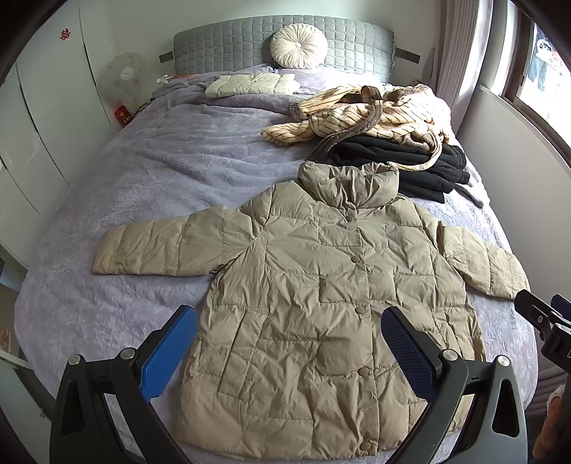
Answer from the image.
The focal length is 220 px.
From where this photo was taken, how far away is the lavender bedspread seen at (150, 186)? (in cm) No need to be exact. 55
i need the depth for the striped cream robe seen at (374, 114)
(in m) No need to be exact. 0.47
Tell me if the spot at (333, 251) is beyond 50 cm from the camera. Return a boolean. false
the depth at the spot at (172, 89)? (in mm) 990
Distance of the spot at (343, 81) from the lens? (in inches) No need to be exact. 40
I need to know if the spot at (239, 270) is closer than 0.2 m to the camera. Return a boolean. false
